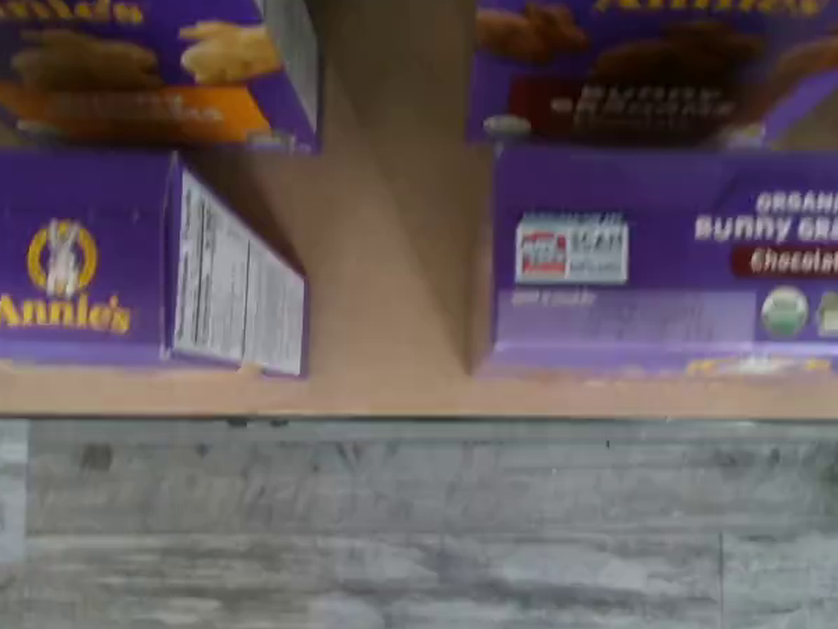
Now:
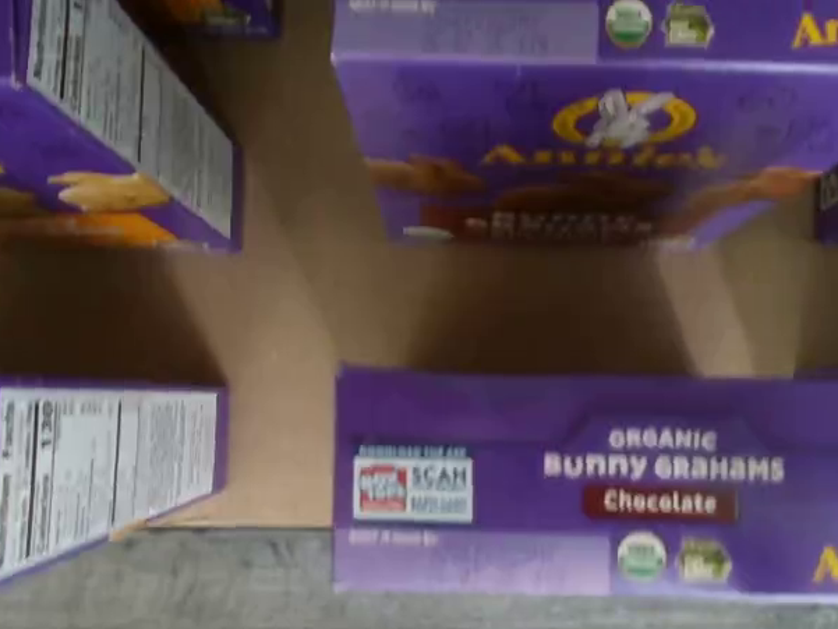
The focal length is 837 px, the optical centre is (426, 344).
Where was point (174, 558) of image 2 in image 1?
[246, 462]
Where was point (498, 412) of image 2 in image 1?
[651, 182]
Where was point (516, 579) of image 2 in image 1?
[668, 335]
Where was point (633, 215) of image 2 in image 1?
[718, 89]
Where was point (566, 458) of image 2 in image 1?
[717, 221]
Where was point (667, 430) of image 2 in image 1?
[810, 194]
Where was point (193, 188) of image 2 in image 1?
[294, 69]
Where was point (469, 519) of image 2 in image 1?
[623, 280]
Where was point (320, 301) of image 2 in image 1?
[397, 199]
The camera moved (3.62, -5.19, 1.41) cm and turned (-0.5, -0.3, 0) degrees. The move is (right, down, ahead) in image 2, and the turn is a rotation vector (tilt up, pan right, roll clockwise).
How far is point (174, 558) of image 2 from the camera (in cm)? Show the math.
In image 1: (246, 462)
Lens distortion: small
Without the rotation = (246, 462) rotated by (0.5, 0.3, 0) degrees = (251, 454)
Disparity in y = 454 - 558 = -104 px
Pixels from centre = 454 - 344 = 110 px
Depth = (focal length * move down - pixels from centre * move ahead) / disparity = (837 * (-5.19) - 110 * 1.41) / (-104) = (-4344.03 - 155.1) / (-104) = -4499.13 / (-104) = 43.3 cm
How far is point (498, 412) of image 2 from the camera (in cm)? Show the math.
In image 1: (651, 182)
Lens distortion: small
Without the rotation = (651, 182) rotated by (0.5, 0.3, 0) degrees = (656, 174)
Disparity in y = 174 - 412 = -238 px
Pixels from centre = 174 - 344 = -170 px
Depth = (focal length * move down - pixels from centre * move ahead) / disparity = (837 * (-5.19) - (-170) * 1.41) / (-238) = (-4344.03 - (-239.7)) / (-238) = -4104.33 / (-238) = 17.2 cm
